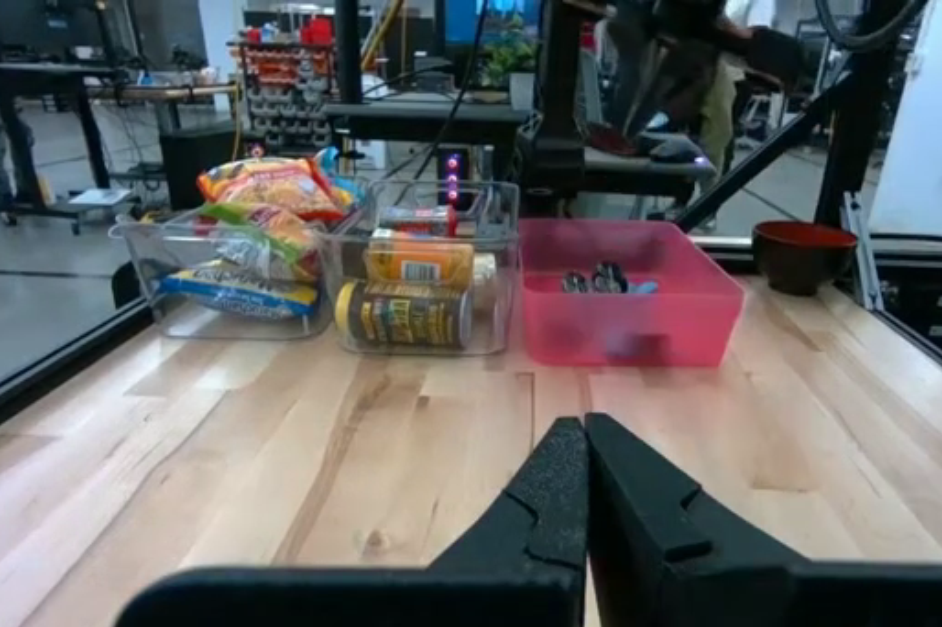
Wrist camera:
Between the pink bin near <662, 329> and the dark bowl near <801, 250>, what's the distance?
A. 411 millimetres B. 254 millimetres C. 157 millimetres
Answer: B
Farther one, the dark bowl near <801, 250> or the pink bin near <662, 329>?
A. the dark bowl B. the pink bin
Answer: A
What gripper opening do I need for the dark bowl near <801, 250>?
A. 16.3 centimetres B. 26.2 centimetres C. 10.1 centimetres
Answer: C
